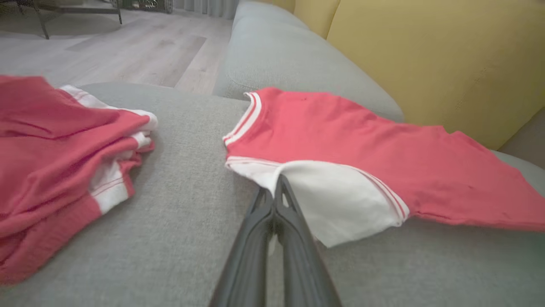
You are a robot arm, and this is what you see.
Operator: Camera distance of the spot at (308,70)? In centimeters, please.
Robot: Approximately 59.5 centimeters.
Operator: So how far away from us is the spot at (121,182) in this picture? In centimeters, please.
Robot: Approximately 15.3 centimeters.
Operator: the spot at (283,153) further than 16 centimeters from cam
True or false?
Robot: True.
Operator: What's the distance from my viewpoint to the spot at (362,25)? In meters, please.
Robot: Approximately 0.977 meters.
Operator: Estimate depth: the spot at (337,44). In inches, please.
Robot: Approximately 46.7 inches.
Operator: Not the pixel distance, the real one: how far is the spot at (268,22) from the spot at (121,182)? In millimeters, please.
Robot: Approximately 1220 millimeters.
